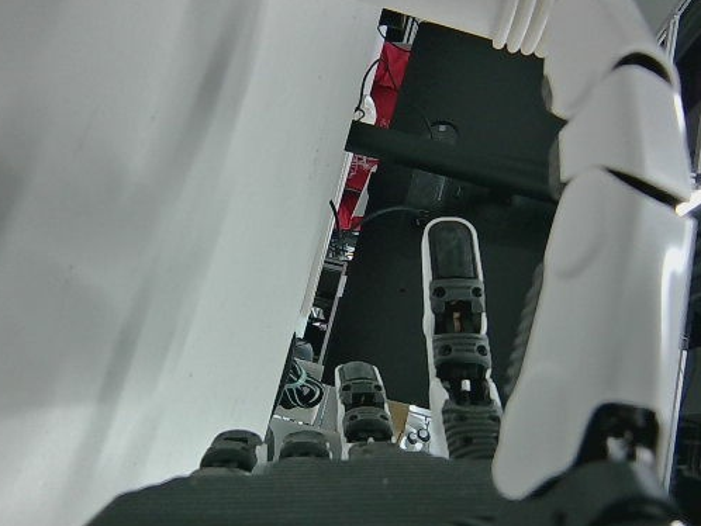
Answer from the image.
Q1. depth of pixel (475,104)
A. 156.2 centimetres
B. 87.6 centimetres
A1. B.

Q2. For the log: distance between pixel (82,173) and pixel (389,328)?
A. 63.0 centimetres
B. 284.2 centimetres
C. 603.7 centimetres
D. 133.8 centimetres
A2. A.

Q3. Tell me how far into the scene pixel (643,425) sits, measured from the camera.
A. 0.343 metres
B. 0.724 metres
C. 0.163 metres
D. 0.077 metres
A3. D.

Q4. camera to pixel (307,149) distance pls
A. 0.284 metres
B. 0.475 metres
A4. B.

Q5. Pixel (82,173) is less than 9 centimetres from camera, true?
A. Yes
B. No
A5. B.

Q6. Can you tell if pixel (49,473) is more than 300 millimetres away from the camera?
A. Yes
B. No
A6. B.

